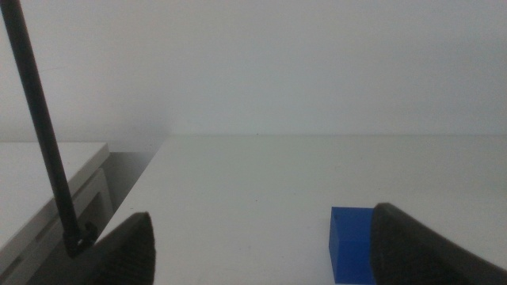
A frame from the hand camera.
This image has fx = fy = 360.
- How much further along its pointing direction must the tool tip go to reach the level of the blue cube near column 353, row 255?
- 15.3 centimetres.
